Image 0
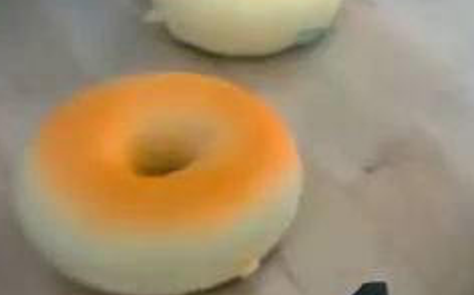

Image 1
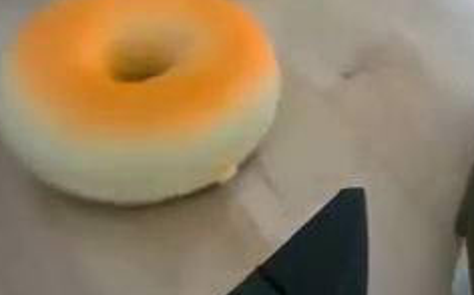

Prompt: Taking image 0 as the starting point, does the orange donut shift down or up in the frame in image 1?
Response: up

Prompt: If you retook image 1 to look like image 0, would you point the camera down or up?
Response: up

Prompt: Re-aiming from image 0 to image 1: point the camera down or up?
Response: down

